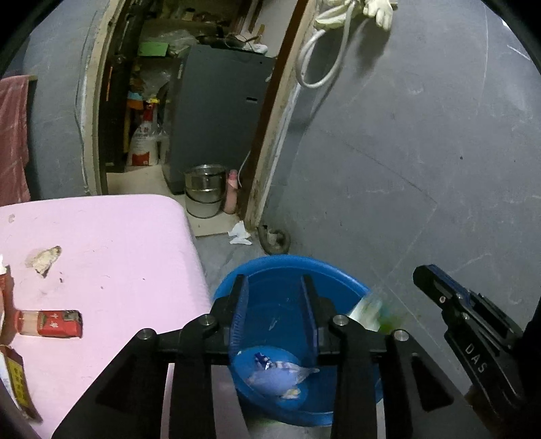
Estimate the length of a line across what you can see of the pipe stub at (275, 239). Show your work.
Real size ≈ 14.5 cm
Endpoints: (259, 239), (289, 239)
Apparent size = 289 − 259 = 30 px
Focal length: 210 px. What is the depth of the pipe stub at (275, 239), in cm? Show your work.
Depth = focal length × real size ÷ apparent size = 210 × 14.5 ÷ 30 = 101.5 cm
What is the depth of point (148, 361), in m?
0.053
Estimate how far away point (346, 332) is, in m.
0.070
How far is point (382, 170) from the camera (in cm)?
54.5
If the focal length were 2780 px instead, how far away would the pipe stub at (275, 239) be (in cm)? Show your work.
Depth = focal length × real size ÷ apparent size = 2780 × 14.5 ÷ 30 = 1343.7 cm
